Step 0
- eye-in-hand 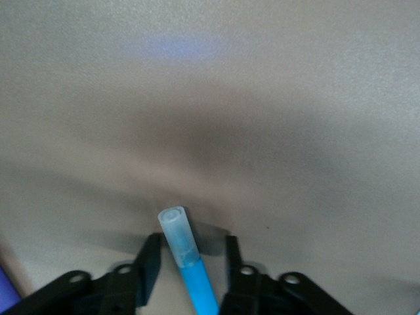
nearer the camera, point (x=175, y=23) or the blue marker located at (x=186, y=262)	point (x=175, y=23)
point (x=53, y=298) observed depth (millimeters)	97
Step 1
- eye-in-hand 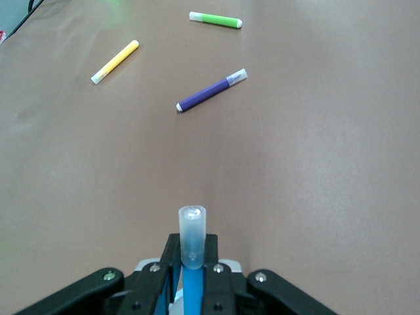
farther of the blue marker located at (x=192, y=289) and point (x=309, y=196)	point (x=309, y=196)
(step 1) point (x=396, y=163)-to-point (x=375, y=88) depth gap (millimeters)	56
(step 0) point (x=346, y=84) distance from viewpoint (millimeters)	126
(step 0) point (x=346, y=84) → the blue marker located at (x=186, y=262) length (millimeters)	132
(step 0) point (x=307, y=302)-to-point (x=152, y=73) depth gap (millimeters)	25
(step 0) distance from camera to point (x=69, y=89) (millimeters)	121
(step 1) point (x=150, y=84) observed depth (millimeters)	482
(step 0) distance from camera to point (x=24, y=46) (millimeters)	113
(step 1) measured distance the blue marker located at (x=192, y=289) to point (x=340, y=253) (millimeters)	199
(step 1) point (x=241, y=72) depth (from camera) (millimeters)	428
